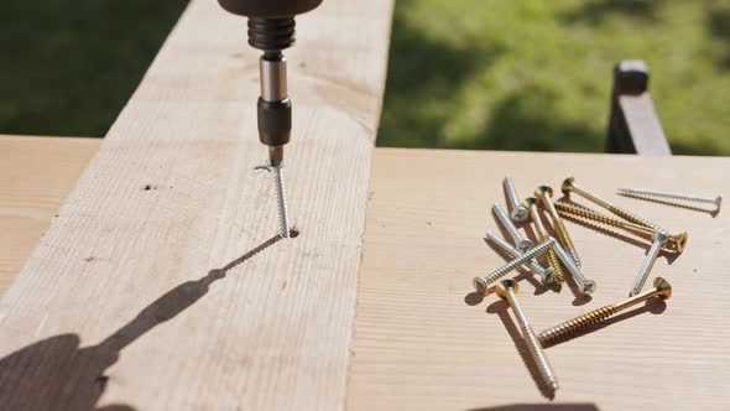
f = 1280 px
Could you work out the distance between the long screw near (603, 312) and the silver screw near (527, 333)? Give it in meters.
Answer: ~0.04 m
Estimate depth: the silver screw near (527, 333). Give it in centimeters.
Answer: ~51 cm
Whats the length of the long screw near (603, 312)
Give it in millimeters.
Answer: ~57 mm
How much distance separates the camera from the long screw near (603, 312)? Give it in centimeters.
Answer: ~52 cm
